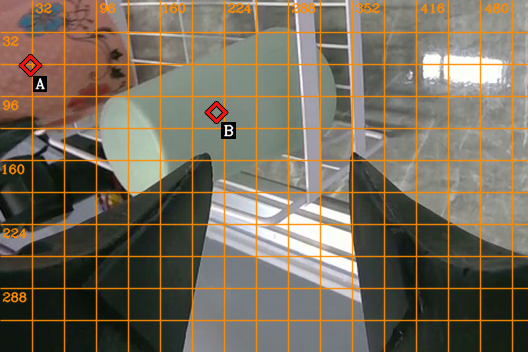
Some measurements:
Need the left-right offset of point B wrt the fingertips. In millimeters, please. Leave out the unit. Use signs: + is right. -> -36
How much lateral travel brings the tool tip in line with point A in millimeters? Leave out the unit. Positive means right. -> -148
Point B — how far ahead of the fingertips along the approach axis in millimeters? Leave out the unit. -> 71
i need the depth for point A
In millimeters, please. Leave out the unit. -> 261
